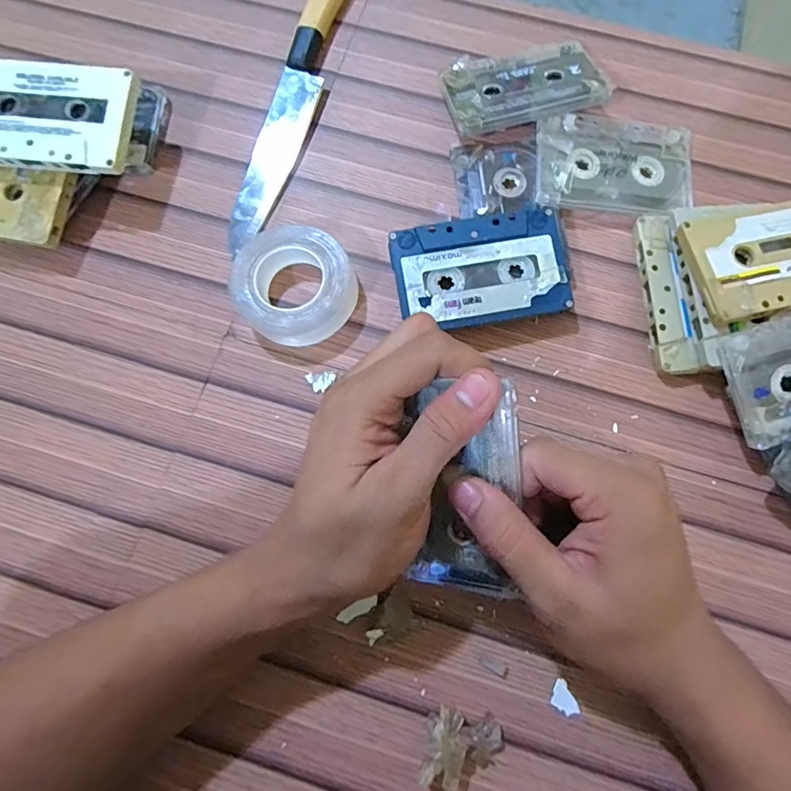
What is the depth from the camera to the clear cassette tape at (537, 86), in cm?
33.0
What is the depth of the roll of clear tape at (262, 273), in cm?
30.1
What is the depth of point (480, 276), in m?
0.288
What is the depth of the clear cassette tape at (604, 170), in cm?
32.2
